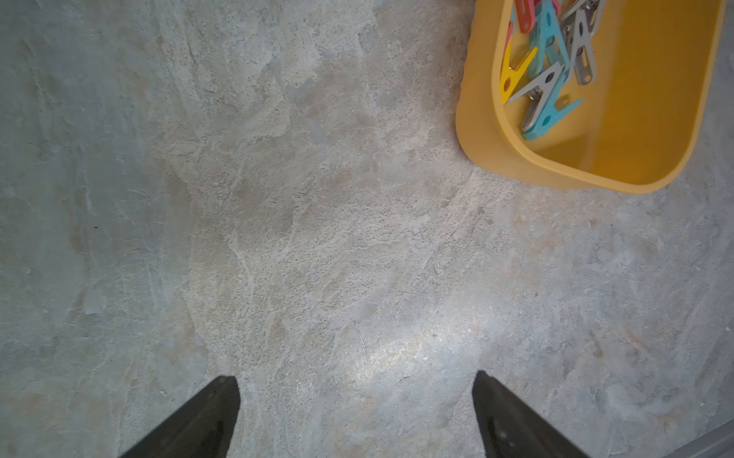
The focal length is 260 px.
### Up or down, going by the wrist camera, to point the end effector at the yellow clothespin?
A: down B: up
B: up

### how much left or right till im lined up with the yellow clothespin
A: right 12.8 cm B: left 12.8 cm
A: right 12.8 cm

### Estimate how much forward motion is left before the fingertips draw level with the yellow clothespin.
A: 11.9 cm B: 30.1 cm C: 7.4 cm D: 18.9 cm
D: 18.9 cm

